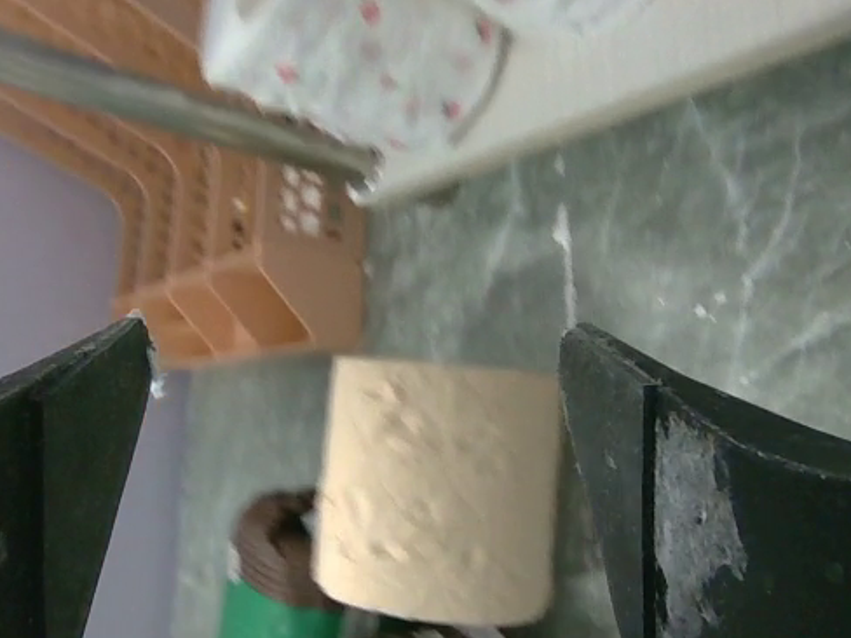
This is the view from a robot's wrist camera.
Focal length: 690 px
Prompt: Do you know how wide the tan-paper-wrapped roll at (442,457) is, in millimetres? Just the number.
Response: 107

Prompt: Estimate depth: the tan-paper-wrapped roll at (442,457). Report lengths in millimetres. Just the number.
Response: 292

